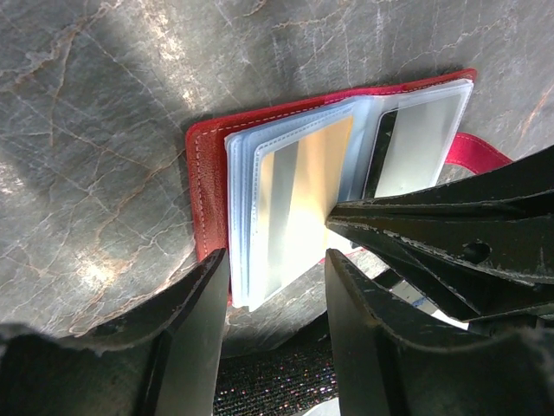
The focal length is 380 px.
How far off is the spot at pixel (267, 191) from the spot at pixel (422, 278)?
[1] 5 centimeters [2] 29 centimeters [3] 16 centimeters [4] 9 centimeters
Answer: 4
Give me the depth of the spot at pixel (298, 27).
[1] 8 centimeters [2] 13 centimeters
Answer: 2
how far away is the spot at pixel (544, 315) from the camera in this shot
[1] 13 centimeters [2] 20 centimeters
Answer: 1
